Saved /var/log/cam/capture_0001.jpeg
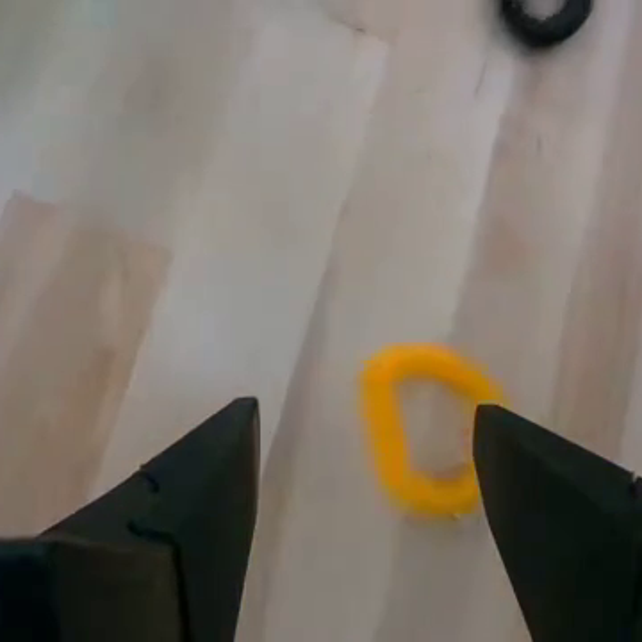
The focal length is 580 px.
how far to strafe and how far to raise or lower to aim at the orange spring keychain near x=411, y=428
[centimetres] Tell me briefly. Approximately 1.7 cm to the right and 3.6 cm down.
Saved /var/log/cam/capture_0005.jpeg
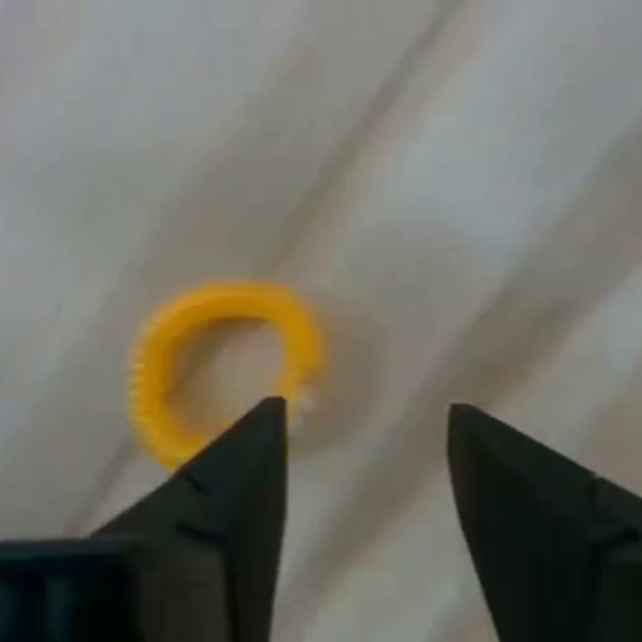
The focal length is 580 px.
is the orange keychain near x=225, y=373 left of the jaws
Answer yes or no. yes
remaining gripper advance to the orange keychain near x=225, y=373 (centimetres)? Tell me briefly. That'd be 5.1 cm.
